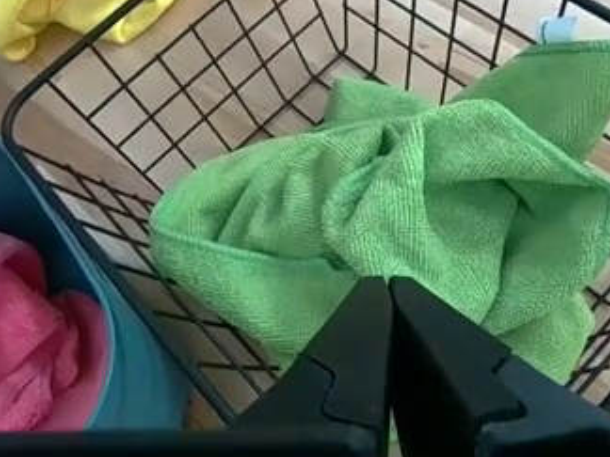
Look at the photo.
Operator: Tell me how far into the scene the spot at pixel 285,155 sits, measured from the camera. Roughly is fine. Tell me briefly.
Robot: That's 308 mm.
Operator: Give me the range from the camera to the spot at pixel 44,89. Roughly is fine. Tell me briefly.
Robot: It's 472 mm away.
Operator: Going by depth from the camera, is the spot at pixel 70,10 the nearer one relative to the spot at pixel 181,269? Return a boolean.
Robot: false
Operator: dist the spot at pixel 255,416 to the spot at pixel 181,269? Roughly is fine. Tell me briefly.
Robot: Best guess: 229 mm.
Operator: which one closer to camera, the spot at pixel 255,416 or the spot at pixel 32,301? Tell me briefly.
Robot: The spot at pixel 255,416, I think.
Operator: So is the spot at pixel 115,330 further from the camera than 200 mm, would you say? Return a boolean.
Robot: true
